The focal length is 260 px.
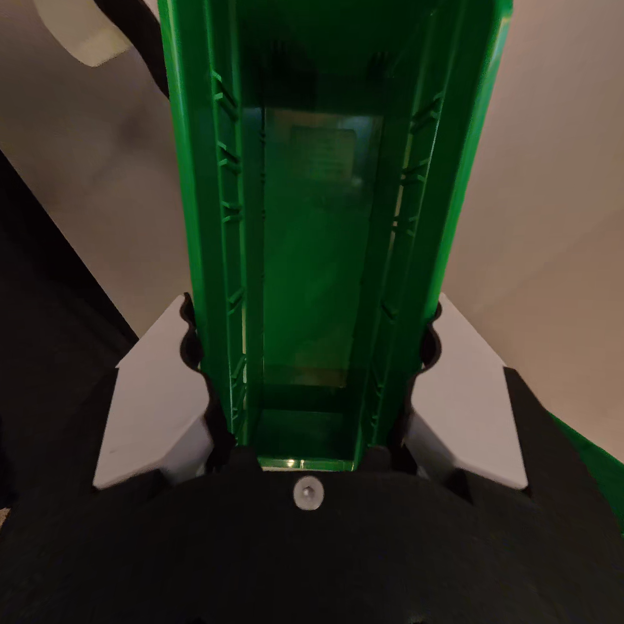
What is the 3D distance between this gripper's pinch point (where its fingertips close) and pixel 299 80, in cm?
12.1

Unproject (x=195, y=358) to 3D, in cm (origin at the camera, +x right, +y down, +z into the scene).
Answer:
(-4.5, 1.8, 10.1)

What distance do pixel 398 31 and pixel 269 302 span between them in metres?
0.166

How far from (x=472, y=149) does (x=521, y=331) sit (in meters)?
0.198

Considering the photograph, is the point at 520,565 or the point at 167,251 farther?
the point at 167,251

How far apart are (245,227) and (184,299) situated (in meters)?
0.056

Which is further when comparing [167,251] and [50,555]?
[167,251]

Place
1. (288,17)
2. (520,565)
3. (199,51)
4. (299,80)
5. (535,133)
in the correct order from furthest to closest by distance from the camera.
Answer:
(535,133)
(299,80)
(288,17)
(199,51)
(520,565)

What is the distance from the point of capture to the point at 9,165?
0.658 ft

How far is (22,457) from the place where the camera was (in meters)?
0.265

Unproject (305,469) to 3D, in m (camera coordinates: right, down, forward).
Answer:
(-0.005, 0.127, 0.211)

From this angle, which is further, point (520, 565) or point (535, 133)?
point (535, 133)

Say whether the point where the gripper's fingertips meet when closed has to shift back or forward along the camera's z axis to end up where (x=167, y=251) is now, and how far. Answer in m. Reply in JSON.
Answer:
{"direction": "forward", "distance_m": 0.051}

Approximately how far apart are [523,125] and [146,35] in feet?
0.708

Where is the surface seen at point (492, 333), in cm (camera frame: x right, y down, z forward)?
(15.7, 1.9, 22.7)

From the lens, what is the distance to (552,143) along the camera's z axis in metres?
0.176

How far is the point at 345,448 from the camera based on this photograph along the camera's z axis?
0.220 meters

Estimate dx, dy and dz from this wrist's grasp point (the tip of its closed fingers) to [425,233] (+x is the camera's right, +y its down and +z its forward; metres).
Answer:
(0.049, -0.019, -0.039)

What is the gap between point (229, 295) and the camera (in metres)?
0.138

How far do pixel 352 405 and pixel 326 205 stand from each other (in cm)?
15.5

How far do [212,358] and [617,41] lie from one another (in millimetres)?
298

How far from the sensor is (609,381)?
9.54 inches

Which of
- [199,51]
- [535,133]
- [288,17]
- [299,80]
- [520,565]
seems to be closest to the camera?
[520,565]

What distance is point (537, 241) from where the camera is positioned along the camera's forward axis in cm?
19.9

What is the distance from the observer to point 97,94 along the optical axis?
6.61 inches

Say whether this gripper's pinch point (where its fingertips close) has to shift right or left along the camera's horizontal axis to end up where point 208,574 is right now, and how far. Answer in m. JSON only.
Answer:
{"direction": "left", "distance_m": 0.016}

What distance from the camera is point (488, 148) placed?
0.584 feet
